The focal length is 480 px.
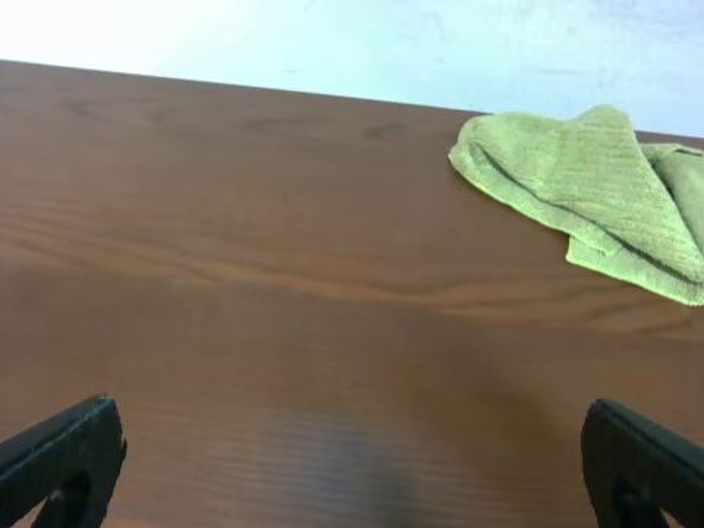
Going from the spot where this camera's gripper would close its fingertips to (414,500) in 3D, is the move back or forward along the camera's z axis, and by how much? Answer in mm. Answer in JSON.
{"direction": "forward", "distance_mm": 137}

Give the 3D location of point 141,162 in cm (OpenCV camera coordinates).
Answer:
(-19.5, -9.5, 43.7)

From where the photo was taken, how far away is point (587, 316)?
33.7 cm

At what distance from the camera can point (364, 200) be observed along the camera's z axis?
1.385ft

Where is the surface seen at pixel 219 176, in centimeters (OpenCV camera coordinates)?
(-12.1, -7.9, 43.1)

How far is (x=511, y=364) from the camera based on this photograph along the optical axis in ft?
0.981

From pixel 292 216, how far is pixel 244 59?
29.9 cm

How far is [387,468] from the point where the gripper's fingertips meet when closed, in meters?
0.165

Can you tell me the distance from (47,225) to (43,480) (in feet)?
1.145

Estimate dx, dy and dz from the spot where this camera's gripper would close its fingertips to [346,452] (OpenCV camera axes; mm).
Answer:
(-1, 63, 152)

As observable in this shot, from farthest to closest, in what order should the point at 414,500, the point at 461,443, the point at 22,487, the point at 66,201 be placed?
1. the point at 66,201
2. the point at 461,443
3. the point at 414,500
4. the point at 22,487

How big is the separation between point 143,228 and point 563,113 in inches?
20.05

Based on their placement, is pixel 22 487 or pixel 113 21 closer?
pixel 22 487

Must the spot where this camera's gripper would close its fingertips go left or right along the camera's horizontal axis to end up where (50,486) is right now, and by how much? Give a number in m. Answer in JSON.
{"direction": "left", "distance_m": 0.046}

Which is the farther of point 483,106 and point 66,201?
point 483,106

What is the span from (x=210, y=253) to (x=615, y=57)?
0.510 metres

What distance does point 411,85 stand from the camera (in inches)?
23.18

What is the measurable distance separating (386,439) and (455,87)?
1.534ft

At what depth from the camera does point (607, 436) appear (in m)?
0.089

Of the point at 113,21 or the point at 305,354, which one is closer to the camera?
the point at 305,354

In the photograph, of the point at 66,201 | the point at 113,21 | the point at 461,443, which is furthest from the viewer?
the point at 113,21

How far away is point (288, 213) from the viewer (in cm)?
39.8

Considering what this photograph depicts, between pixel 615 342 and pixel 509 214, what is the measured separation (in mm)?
146

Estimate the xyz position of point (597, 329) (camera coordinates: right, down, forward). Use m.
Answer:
(0.169, 0.045, 0.328)

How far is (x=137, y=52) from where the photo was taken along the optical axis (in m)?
0.590

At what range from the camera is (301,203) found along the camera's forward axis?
0.410m

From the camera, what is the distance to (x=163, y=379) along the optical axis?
0.270 m
